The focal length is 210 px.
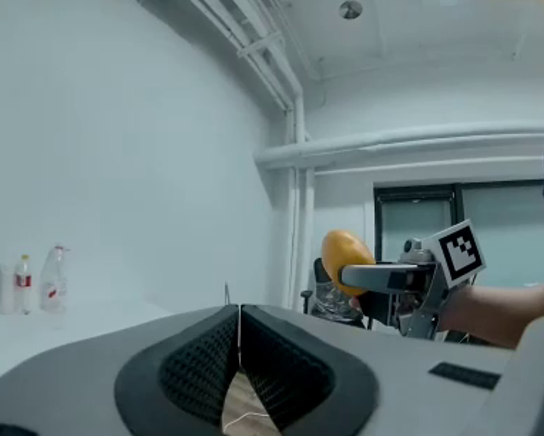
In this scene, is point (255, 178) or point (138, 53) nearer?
point (138, 53)

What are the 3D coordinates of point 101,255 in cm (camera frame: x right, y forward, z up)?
(-87.1, 90.4, -21.6)

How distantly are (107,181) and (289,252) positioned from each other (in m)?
1.884

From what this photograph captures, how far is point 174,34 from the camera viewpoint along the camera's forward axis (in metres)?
1.225

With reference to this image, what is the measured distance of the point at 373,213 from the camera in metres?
2.277

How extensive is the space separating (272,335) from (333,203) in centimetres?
245.2

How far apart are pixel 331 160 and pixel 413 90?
1316 millimetres

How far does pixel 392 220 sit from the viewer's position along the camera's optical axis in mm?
2494

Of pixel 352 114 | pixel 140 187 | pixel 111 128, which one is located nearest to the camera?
pixel 111 128

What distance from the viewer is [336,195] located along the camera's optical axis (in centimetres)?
242.3

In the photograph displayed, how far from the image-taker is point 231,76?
75.54 inches

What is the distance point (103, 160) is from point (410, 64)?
3236mm

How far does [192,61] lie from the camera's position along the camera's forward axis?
143.3cm

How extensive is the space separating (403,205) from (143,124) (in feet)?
9.089

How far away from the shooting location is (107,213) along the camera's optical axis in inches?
36.74

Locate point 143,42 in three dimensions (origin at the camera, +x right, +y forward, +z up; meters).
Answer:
(-0.829, 1.001, 1.184)

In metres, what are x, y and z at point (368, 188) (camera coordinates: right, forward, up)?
(1.070, 2.321, 0.309)

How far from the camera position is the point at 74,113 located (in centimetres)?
71.6

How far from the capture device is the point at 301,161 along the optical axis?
229.8cm

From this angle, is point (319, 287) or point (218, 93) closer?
point (218, 93)

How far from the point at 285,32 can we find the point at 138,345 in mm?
2604

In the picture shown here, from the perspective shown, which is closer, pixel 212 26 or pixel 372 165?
pixel 212 26

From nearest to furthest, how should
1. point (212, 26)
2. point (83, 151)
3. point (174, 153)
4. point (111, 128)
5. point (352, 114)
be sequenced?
point (83, 151)
point (111, 128)
point (174, 153)
point (212, 26)
point (352, 114)
